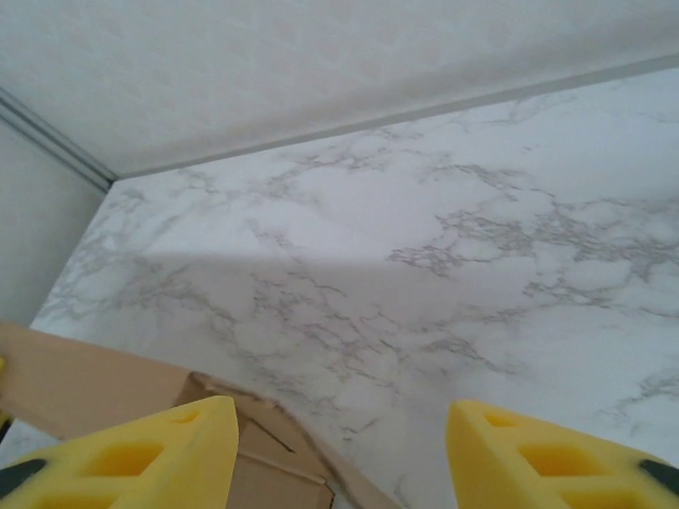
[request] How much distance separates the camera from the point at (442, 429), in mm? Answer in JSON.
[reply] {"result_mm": 277}
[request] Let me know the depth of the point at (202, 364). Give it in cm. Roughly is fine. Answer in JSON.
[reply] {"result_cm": 41}
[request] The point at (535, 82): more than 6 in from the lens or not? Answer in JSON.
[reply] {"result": true}
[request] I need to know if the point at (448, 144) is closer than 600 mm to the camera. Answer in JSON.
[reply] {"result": true}
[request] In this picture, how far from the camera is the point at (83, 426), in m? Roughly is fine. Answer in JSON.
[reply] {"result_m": 0.20}
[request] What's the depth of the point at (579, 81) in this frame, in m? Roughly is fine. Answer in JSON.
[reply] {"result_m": 0.37}
